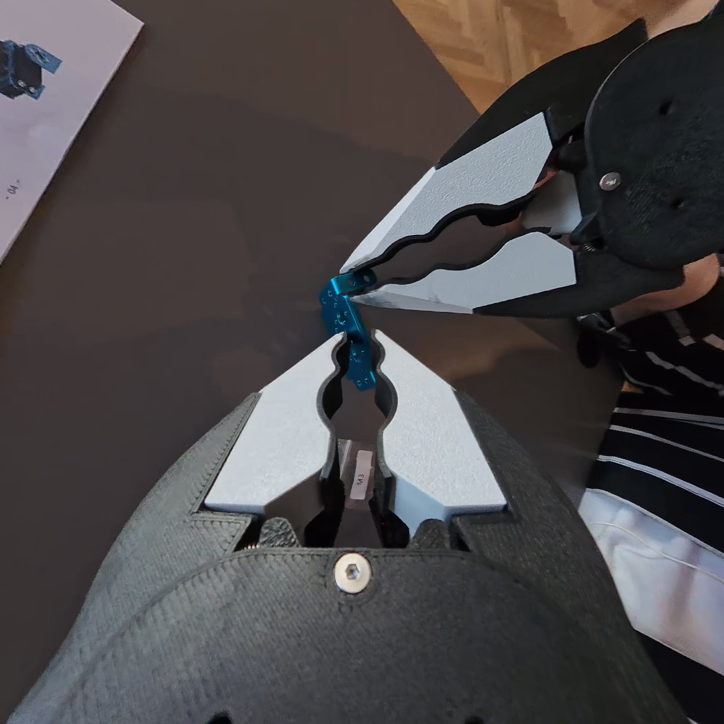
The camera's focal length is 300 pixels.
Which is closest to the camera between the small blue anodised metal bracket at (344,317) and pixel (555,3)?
The small blue anodised metal bracket at (344,317) is closest.
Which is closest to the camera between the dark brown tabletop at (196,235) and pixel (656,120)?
Pixel (656,120) is closest.
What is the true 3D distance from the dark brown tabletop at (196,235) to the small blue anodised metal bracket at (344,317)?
Straight line: 9 centimeters.
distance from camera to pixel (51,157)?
Roughly 14 centimeters from the viewpoint.
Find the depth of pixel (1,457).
Pixel (1,457) sits about 13 centimeters away.
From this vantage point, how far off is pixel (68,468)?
Close to 14 centimeters.
